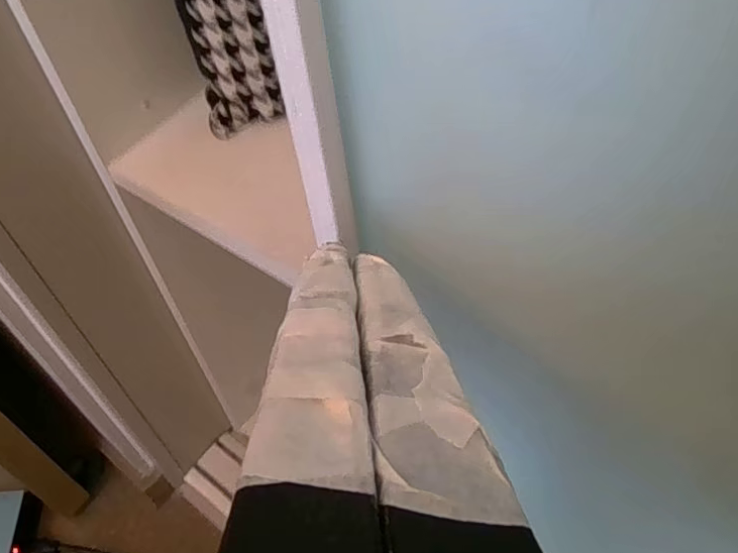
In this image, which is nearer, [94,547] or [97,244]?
[97,244]

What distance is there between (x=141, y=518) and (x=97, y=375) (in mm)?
304

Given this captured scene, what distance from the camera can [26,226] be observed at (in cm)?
53.3

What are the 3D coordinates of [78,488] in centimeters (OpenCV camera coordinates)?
(-39.9, 29.2, 83.9)

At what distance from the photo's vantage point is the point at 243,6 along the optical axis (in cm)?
46.0

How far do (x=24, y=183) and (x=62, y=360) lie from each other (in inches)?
9.05

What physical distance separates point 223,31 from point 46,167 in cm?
19.5

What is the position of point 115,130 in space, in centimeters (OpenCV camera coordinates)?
(-22.1, -12.7, 54.9)

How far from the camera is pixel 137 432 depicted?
0.728 metres

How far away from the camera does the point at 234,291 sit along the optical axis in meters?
0.743

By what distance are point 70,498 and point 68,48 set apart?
618mm

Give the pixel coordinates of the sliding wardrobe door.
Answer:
(628, 241)

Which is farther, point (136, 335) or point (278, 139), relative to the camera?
point (136, 335)

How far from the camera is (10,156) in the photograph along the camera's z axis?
50.0 centimetres

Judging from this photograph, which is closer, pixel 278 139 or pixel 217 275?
pixel 278 139

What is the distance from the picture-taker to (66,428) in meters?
0.864

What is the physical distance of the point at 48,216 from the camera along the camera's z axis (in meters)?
0.547

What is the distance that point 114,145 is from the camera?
0.554 m
